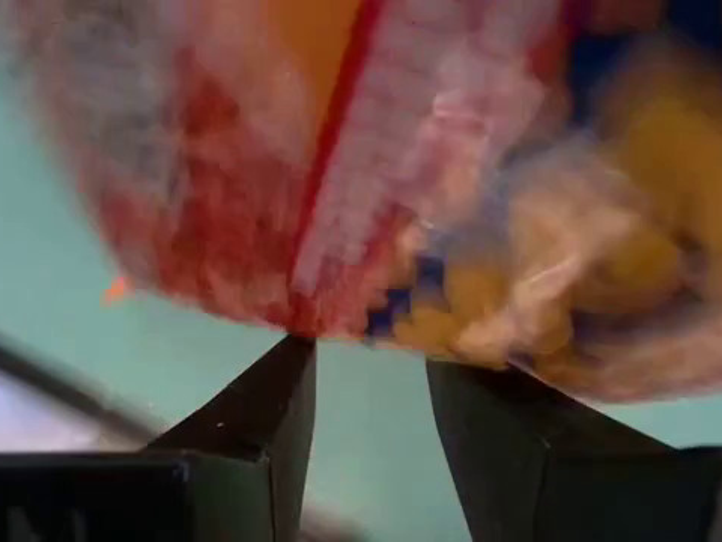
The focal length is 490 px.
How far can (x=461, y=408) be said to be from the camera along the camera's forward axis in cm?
8.6

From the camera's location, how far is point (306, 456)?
8.7 cm

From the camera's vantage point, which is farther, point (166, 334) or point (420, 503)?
point (420, 503)

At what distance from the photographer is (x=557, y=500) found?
0.189 ft

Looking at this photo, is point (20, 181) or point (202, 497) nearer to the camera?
point (202, 497)

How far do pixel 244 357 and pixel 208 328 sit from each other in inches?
0.53

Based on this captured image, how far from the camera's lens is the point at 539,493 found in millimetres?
61

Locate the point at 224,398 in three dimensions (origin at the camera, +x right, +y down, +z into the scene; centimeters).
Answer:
(-2.0, 1.8, 7.0)

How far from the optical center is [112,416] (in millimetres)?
157

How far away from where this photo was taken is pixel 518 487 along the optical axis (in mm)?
67

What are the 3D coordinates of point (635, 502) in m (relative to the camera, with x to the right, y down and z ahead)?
(0.025, 0.021, 0.045)

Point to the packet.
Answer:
(462, 196)

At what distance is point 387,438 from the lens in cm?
15.1

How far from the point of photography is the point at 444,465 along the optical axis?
0.16m

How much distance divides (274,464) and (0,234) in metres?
0.10

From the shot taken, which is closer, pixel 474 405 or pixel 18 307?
pixel 474 405

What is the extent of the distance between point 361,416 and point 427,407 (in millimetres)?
20

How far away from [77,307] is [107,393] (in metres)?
0.04
